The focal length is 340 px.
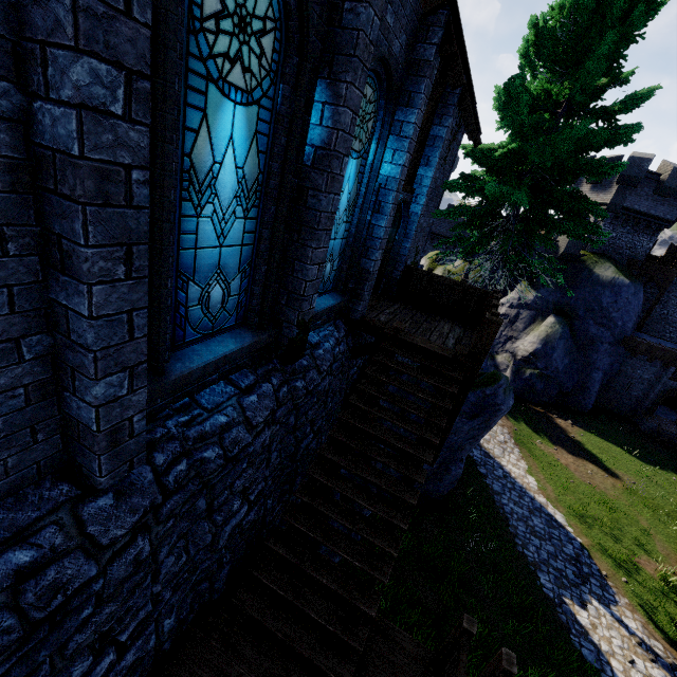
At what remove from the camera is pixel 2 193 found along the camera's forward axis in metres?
1.94

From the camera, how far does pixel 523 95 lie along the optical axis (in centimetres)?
965

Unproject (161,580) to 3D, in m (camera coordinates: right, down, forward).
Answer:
(-1.96, 2.68, 3.75)

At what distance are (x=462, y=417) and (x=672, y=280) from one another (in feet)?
86.5

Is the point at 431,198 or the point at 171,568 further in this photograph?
the point at 431,198

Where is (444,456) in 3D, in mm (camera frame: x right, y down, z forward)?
(3698, 4102, 11773)

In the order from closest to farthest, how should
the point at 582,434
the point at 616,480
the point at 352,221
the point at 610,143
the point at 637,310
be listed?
the point at 352,221
the point at 610,143
the point at 616,480
the point at 582,434
the point at 637,310

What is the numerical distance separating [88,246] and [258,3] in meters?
2.76

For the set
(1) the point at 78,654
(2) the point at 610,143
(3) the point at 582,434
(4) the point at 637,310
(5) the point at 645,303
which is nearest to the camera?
(1) the point at 78,654

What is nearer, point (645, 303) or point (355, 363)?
point (355, 363)

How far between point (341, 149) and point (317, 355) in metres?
3.48

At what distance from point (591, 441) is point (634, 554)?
848 cm

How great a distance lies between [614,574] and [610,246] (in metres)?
23.9

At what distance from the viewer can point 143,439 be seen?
10.1ft

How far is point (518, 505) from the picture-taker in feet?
49.8

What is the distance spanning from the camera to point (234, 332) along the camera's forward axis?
4.54 metres

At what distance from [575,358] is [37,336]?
2954 centimetres

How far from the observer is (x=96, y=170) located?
1.93 metres

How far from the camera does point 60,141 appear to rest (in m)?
1.86

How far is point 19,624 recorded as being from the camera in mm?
2404

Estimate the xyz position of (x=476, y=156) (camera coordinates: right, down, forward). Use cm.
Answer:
(485, -641, 1188)

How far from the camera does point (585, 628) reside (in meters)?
10.9

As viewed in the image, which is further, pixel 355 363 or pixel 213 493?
pixel 355 363
